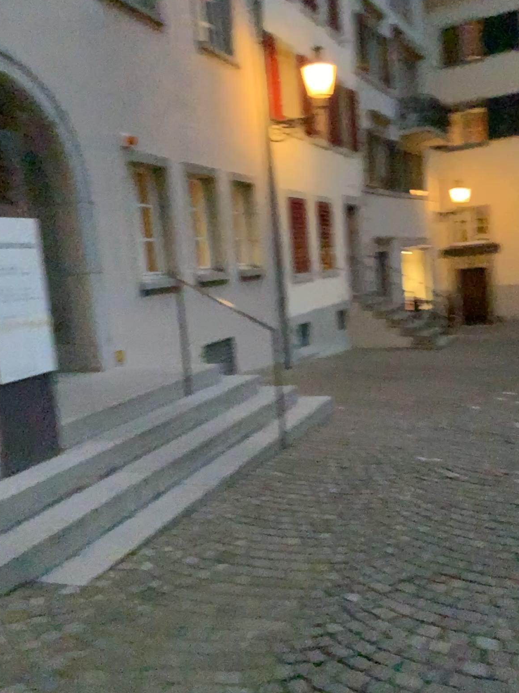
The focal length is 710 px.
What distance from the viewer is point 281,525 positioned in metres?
4.13

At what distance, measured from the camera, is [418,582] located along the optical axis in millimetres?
3316

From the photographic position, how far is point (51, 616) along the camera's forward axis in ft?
10.0

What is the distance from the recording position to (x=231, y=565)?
11.7 ft

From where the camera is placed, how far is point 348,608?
3.06 meters

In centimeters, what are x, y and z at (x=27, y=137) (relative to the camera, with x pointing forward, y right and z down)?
(447, -145, -131)

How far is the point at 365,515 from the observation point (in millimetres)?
4247

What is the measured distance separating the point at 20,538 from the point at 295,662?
1.64 m

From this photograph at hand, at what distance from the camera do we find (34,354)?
4249 millimetres

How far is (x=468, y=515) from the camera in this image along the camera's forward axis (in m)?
4.18

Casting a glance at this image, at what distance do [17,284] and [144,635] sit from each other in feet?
7.47

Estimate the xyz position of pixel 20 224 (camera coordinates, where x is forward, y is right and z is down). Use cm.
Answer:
(430, -144, -73)

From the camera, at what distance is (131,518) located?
13.6 ft

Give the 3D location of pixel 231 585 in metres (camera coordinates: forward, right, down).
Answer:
(3.33, -0.13, 1.12)
